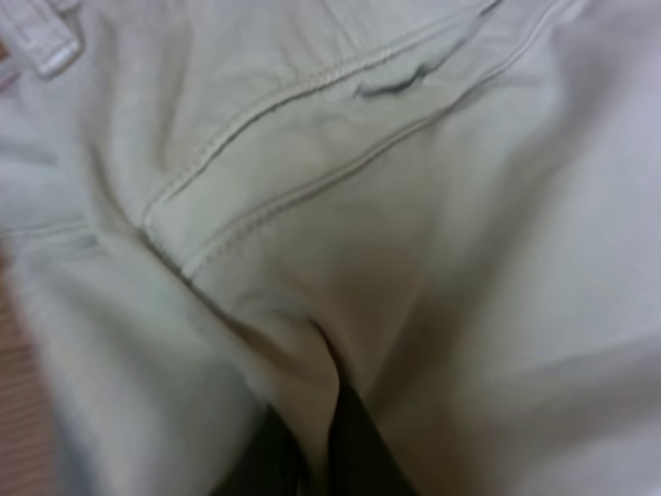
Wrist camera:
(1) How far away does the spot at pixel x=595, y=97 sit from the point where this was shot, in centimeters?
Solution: About 16.3 cm.
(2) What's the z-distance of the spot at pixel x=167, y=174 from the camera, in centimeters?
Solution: Estimated at 15.7 cm.
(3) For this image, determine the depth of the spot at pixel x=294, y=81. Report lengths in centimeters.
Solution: It's about 16.4 cm away.
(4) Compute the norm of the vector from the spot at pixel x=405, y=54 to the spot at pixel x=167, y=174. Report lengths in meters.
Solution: Roughly 0.098 m.
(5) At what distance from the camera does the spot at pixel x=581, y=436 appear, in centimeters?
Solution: It's roughly 15.1 cm from the lens.
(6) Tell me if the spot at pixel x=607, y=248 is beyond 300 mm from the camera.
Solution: No
